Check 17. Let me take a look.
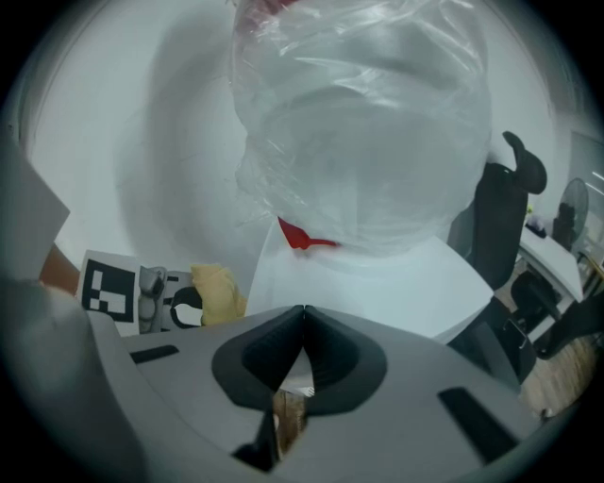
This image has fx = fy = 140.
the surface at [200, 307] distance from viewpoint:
170 mm
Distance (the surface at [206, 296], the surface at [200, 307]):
47 mm
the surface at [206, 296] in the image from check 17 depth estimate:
149 mm
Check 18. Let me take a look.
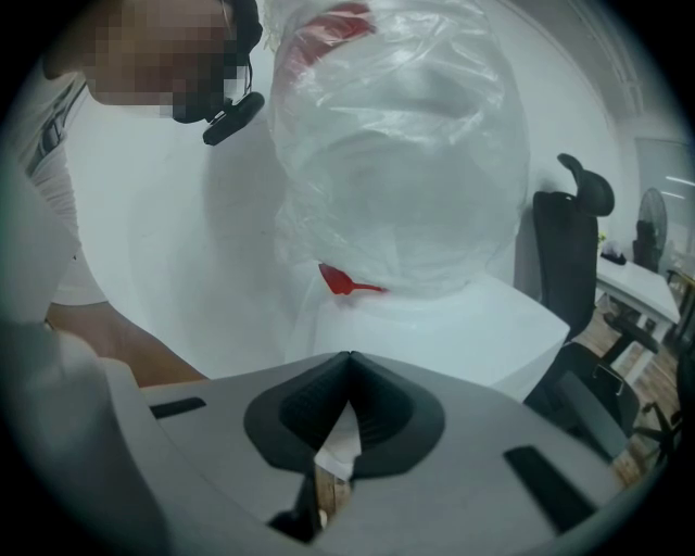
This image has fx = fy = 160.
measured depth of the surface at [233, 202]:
264 mm
